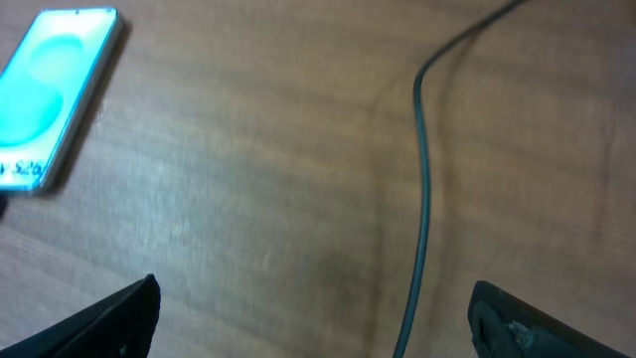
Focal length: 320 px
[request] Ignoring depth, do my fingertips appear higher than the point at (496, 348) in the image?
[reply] Yes
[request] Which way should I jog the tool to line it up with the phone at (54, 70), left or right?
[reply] Left
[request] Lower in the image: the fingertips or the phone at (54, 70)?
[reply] The fingertips
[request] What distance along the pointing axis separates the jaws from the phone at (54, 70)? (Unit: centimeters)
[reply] 15.4 centimeters
